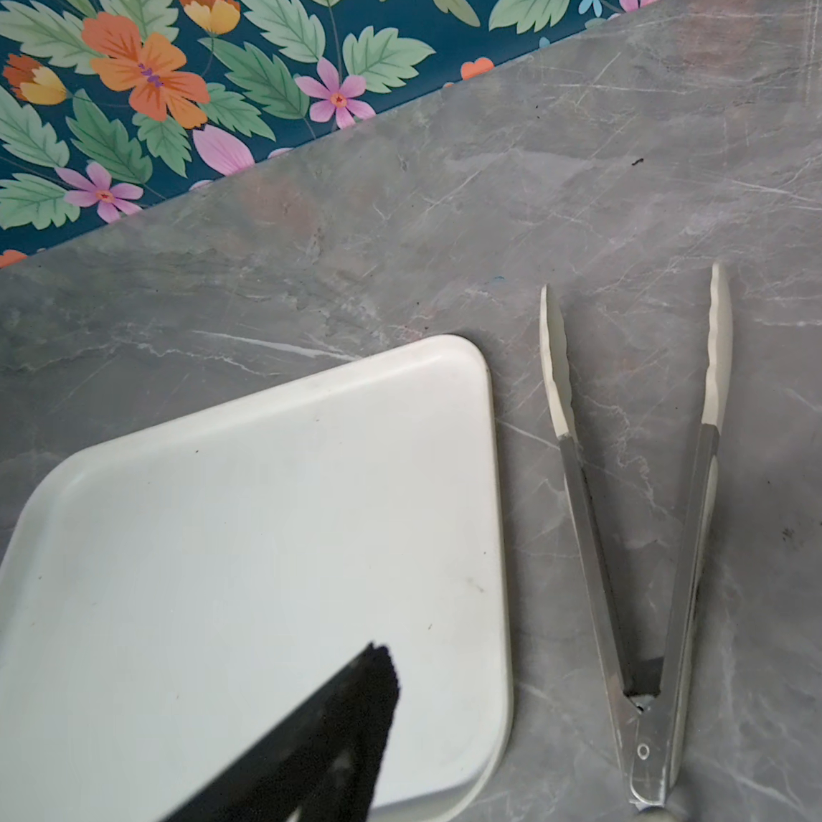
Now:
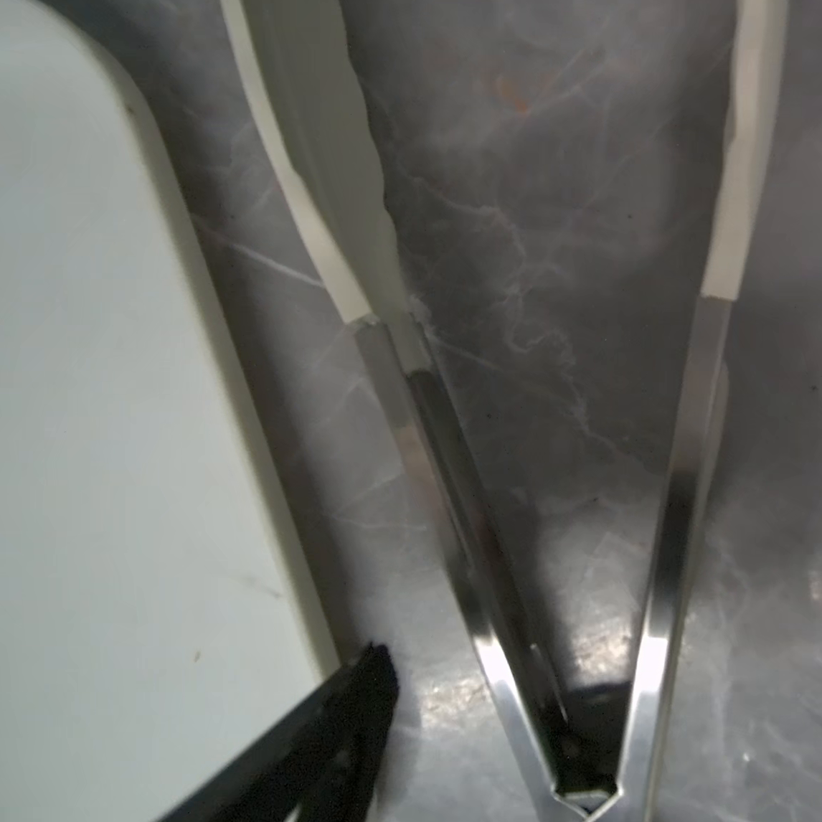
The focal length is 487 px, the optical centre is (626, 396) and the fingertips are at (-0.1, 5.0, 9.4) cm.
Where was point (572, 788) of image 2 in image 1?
[634, 694]
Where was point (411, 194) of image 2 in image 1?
[582, 401]
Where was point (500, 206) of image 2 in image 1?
[619, 405]
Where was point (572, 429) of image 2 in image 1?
[645, 503]
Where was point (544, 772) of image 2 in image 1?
[619, 681]
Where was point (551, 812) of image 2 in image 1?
[621, 711]
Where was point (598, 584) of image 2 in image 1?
[655, 591]
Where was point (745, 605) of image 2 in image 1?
[741, 607]
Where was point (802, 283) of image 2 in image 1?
[759, 436]
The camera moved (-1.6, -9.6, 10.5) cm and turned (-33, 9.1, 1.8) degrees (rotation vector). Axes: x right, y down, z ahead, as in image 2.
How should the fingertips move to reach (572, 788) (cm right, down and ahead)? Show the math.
In image 1: (634, 694)
Lens distortion: small
Corrected for the turn = (634, 694) rotated by (33, -9.1, -1.8) degrees = (563, 384)
Parallax in y = 384 - 788 = -404 px
Pixels from centre = 384 - 396 = -12 px
Depth = (focal length * move down - pixels from centre * move ahead) / parallax = (487 * (-9.6) - (-12) * 10.5) / (-404) = (-4675.2 - (-126)) / (-404) = -4549.2 / (-404) = 11.3 cm
Right of the camera ~ -1.3 cm
Down from the camera ~ 8.6 cm
From the fingertips = (right, down, depth) - fingertips = (-1.3, 8.6, 11.3) - (-0.1, 5.0, 9.4) = (-1.2, 3.6, 1.9) cm
Between the fingers? no
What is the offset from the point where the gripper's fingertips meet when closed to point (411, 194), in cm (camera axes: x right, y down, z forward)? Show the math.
In image 1: (582, 401)
Lens distortion: small, but non-square pixels can throw off triangulation
Estimated depth ~ 11.6 cm
Right of the camera ~ -5.2 cm
Down from the camera ~ -4.6 cm
From the fingertips = (right, down, depth) - fingertips = (-5.2, -4.6, 11.6) - (-0.1, 5.0, 9.4) = (-5.1, -9.6, 2.2) cm
Between the fingers? no
